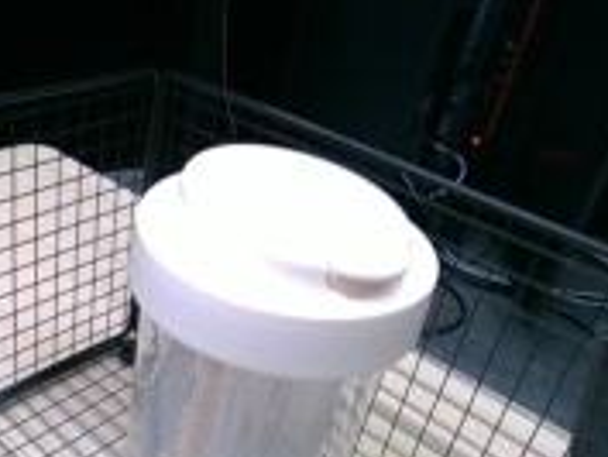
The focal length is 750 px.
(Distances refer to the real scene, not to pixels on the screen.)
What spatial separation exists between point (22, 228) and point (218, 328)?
0.382m

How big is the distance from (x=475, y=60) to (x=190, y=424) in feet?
6.278

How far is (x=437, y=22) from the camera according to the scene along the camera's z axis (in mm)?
1561

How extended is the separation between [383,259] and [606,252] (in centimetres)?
11.6

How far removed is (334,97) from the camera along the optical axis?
169.3cm

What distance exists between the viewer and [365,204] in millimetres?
218

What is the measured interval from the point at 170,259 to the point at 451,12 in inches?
56.96

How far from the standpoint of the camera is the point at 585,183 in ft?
5.357

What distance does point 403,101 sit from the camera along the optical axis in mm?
1641

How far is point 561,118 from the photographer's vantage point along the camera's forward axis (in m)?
1.683

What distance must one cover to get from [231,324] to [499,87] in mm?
1930

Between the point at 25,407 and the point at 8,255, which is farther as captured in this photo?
the point at 8,255

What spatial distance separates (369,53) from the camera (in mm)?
1629

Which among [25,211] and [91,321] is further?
[25,211]

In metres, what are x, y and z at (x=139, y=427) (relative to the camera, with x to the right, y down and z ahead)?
(-0.051, 0.062, 0.225)

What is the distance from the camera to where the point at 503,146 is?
6.468 ft

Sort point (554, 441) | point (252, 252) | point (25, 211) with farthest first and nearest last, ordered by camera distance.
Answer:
point (25, 211), point (554, 441), point (252, 252)

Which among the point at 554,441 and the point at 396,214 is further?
the point at 554,441

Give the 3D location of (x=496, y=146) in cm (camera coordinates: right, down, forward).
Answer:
(45.7, -19.9, 201.2)

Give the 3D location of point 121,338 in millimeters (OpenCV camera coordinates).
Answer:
(-107, 65, 430)

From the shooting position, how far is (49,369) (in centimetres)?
38.6

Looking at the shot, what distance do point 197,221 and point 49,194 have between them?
1.367 feet

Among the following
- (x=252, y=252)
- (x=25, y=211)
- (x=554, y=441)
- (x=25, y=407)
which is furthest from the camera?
(x=25, y=211)
